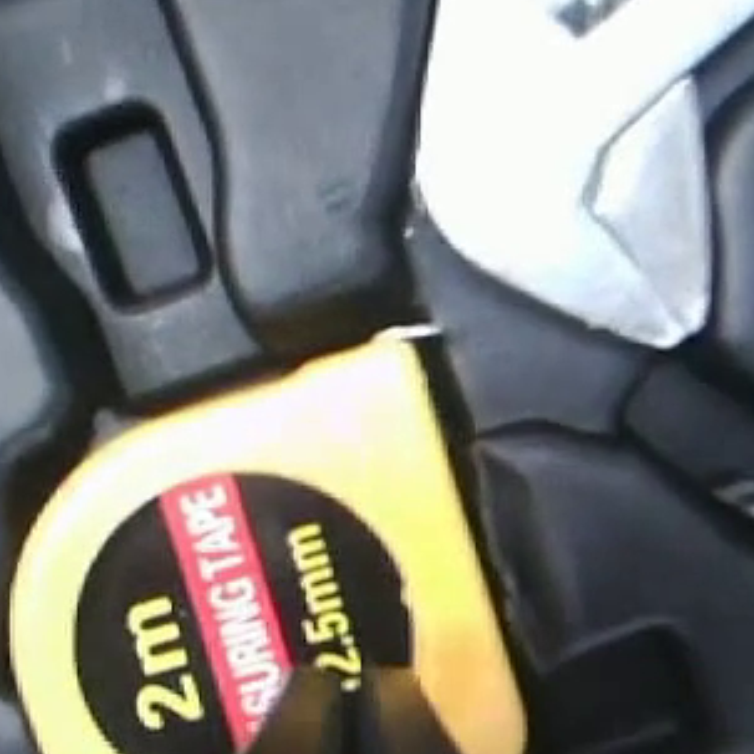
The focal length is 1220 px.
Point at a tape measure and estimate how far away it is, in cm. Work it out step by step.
Location: (267, 528)
Edge pixels: (22, 689), (475, 554)
Apparent size = sqrt((475 - 22)^2 + (689 - 554)^2) = 473 px
Actual size ≈ 5.7 cm
Depth = focal length * actual size / apparent size = 1220 * 5.7 / 473 = 14.7 cm
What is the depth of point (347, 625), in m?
0.14
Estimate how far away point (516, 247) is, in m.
0.14
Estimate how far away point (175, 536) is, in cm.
14.5
